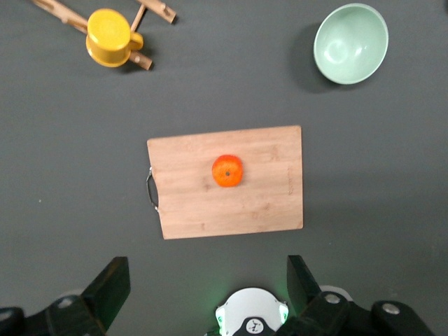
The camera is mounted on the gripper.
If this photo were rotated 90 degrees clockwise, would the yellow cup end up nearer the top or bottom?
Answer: top
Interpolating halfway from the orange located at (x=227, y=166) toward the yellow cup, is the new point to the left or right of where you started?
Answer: left
